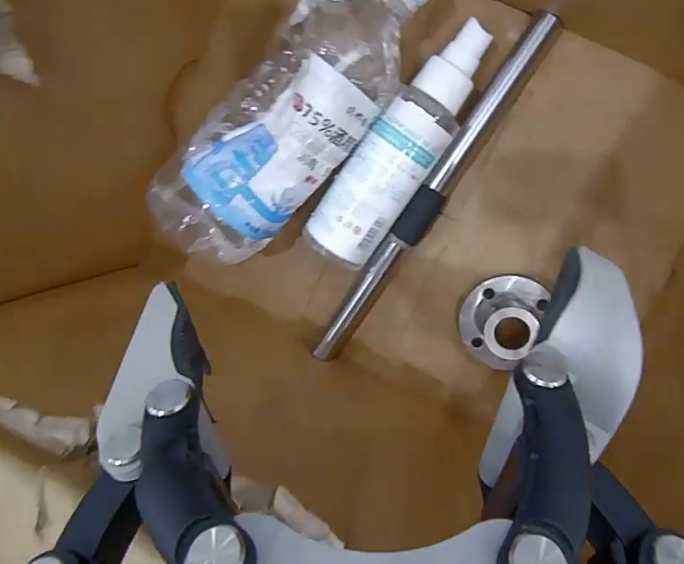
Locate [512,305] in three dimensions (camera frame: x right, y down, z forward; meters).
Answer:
(0.096, 0.016, 0.255)

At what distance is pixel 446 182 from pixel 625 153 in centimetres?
10.3

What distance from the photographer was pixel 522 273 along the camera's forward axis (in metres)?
0.256

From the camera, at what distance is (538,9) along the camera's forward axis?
21.2 cm

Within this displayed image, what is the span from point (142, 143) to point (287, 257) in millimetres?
104

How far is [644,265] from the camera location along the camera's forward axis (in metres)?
0.238

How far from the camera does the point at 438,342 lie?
28.0cm

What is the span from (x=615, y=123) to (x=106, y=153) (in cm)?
27.6

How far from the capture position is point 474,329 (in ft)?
0.859

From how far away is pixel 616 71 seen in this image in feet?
0.717

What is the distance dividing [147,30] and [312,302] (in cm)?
17.5

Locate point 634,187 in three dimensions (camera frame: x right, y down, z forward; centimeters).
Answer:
(16.1, -5.1, 23.0)

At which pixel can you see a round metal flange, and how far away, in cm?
[501, 329], 26.2 cm

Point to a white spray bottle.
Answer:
[392,173]

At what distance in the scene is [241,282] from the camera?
0.989ft

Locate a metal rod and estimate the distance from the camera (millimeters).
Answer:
[436, 185], 247 millimeters

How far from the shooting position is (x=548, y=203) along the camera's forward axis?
0.244 metres

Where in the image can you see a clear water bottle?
(287, 126)
